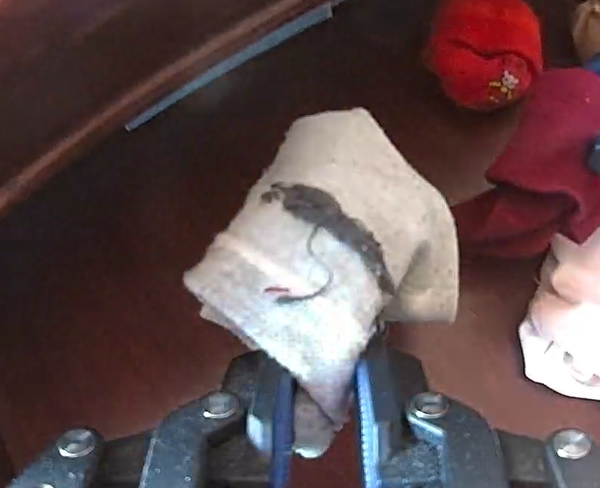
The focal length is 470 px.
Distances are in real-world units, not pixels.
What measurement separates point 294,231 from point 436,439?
0.191 ft

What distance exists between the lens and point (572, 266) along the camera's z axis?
0.15 metres

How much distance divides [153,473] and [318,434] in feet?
0.14

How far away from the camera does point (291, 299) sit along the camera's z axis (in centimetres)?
10.4

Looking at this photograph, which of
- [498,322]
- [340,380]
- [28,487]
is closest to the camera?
[28,487]

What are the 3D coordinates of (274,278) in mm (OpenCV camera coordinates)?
(-6, 8, 107)

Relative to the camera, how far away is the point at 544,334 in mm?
156

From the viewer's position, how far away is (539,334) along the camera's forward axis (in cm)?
15.9

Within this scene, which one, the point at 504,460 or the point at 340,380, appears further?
the point at 340,380

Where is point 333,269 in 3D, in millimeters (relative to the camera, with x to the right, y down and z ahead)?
(8, 6, 107)

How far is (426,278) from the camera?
0.12 m

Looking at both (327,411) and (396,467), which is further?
(327,411)

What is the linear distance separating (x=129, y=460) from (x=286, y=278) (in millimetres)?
54

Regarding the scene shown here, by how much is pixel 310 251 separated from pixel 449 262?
0.04 meters

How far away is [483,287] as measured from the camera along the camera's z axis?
0.18m

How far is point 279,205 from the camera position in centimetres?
11.5

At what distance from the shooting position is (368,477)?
75mm

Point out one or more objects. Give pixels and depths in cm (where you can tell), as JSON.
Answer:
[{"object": "grey underwear", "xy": [338, 228], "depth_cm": 11.2}, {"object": "drawer", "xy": [74, 288]}]
